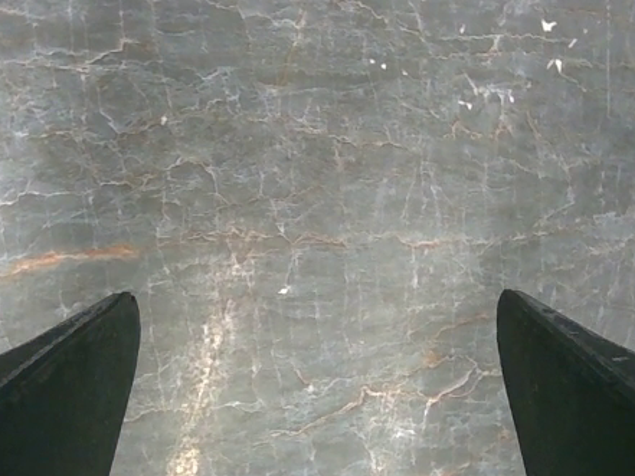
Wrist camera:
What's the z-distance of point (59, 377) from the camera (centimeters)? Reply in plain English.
The distance from the camera to point (59, 377) is 10.4 cm.
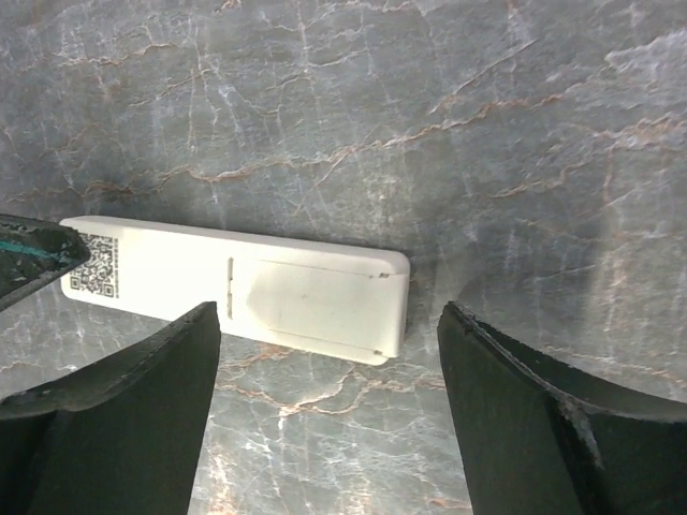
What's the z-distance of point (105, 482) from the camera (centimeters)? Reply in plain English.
The distance from the camera to point (105, 482) is 7.4 cm.
